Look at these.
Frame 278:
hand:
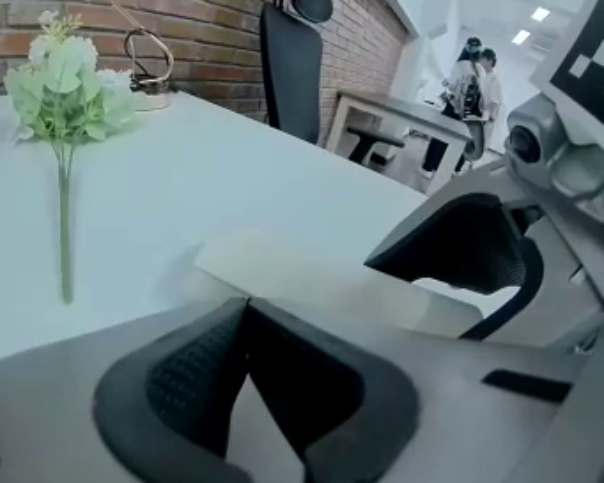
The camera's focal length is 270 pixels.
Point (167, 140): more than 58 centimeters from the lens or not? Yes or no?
no

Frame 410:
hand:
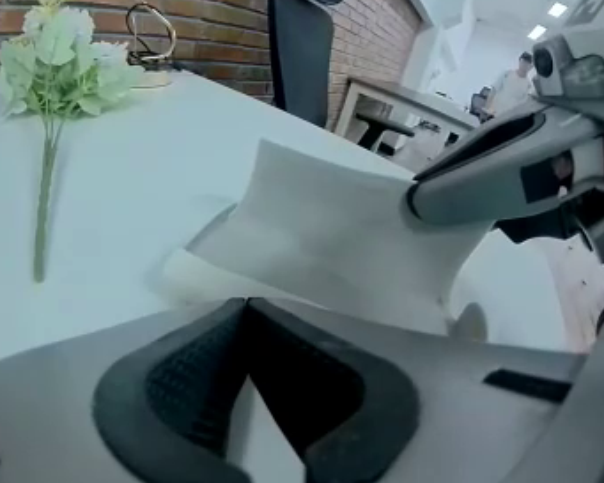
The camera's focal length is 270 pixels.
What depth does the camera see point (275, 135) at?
31 centimeters

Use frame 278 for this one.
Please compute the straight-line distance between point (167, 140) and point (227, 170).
10 centimeters

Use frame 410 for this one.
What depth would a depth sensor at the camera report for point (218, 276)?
14 centimeters

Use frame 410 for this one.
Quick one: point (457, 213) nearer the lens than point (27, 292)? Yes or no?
no

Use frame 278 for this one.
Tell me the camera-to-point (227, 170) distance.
27 centimeters

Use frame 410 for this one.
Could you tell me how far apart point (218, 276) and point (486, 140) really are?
17 centimeters

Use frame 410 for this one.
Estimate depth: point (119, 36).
39 centimeters

